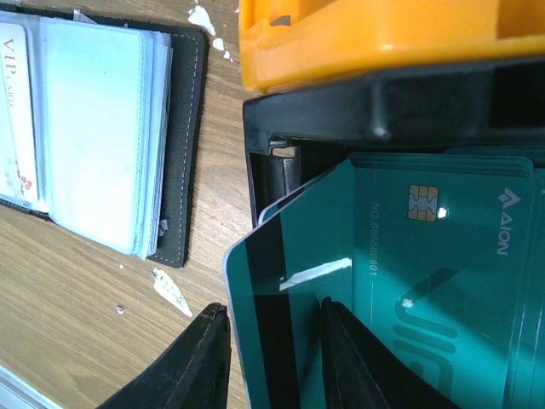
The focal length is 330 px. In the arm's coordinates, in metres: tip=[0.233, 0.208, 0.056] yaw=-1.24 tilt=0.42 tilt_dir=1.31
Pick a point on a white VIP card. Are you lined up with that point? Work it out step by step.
White VIP card: at (14, 55)
Where the gripper would land: (275, 320)
Error right in the picture ~ -0.141 m
Error up in the picture ~ 0.088 m
Picture right, in the arm's axes = (cos(yaw), sin(yaw)) = (cos(-1.24), sin(-1.24)) = (0.325, -0.946)
Picture up, in the arm's axes = (-sin(yaw), cos(yaw)) = (0.946, 0.325)
Move = error right * picture right + error up * picture up = -0.141 * (0.325, -0.946) + 0.088 * (0.946, 0.325) = (0.037, 0.162) m
Target = tip + move = (0.233, 0.208) + (0.037, 0.162) = (0.270, 0.370) m
Distance to move = sqrt(0.037**2 + 0.162**2) = 0.166 m
Lined up (within 0.02 m)? 0.166 >= 0.02, so no
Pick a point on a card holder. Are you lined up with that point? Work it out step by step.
Card holder: at (188, 40)
Where the gripper would land: (275, 320)
Error right in the picture ~ -0.049 m
Error up in the picture ~ 0.087 m
Picture right, in the arm's axes = (cos(yaw), sin(yaw)) = (cos(-1.24), sin(-1.24)) = (0.325, -0.946)
Picture up, in the arm's axes = (-sin(yaw), cos(yaw)) = (0.946, 0.325)
Move = error right * picture right + error up * picture up = -0.049 * (0.325, -0.946) + 0.087 * (0.946, 0.325) = (0.066, 0.075) m
Target = tip + move = (0.233, 0.208) + (0.066, 0.075) = (0.299, 0.283) m
Distance to move = sqrt(0.066**2 + 0.075**2) = 0.100 m
Lined up (within 0.02 m)? 0.100 >= 0.02, so no
